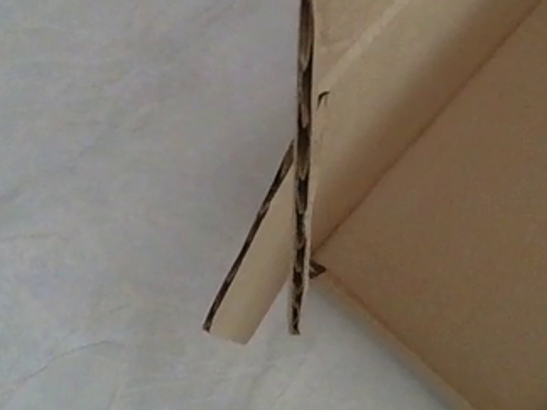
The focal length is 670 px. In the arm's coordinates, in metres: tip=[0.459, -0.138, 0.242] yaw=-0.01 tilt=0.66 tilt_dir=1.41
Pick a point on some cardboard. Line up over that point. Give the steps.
Cardboard: pixel (542, 171)
Going straight down, the gripper lands at: (206, 309)
Error right in the picture ≈ 0.171 m
Error up in the picture ≈ 0.066 m
Picture right, in the arm's axes = (cos(yaw), sin(yaw)) = (cos(-0.01), sin(-0.01)) = (1.000, -0.010)
Picture up, in the arm's axes = (-sin(yaw), cos(yaw)) = (0.010, 1.000)
Move = error right · picture right + error up · picture up = 0.171 · (1.000, -0.010) + 0.066 · (0.010, 1.000) = (0.172, 0.064) m
Target = tip + move = (0.459, -0.138) + (0.172, 0.064) = (0.631, -0.074) m
Length of the move = √(0.172² + 0.064²) = 0.184 m
Already lined up (within 0.02 m)? 0.184 ≥ 0.02, so no
